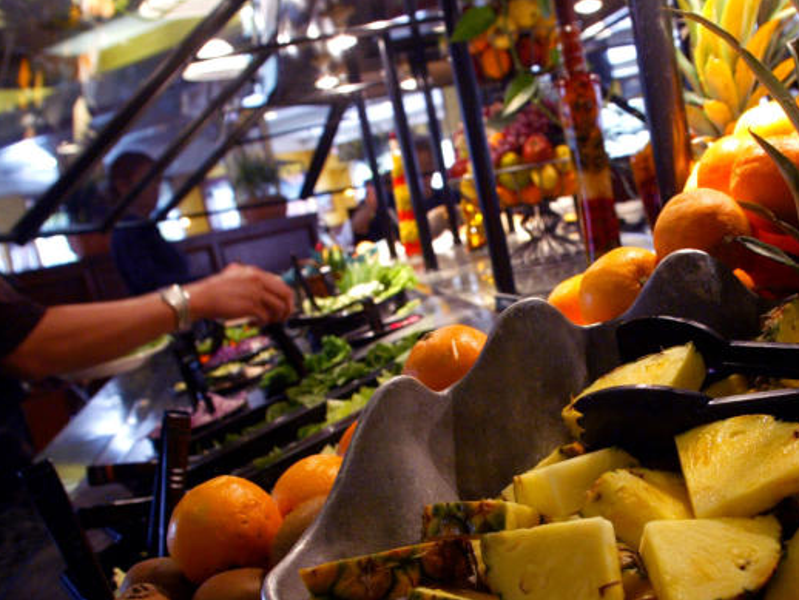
Question: What's the camera depth reading for the pineapple chunk at (389, 574)?
Answer: Measured from the camera, the pineapple chunk at (389, 574) is 38.8 centimeters away.

Question: distance the pineapple chunk at (389, 574) and the point at (569, 360)
Answer: The estimated distance from the point at (569, 360) to the pineapple chunk at (389, 574) is 22.3 centimeters.

Question: need distance the point at (360, 599) to the point at (514, 384)
Answer: The point at (360, 599) and the point at (514, 384) sit about 19.3 centimeters from each other.

Question: The point at (569, 360) is how far from the camera?
Answer: Judging by eye, the point at (569, 360) is 57.3 centimeters from the camera.

Question: camera to the point at (514, 384) distance pls
Answer: From where the picture was taken, the point at (514, 384) is about 54.6 centimeters away.

Question: What's the distance to the point at (505, 380) from the camera position?
Answer: The point at (505, 380) sits 54.3 centimeters from the camera.

Question: The point at (360, 599) — depth?
Answer: The depth of the point at (360, 599) is 38.6 centimeters.

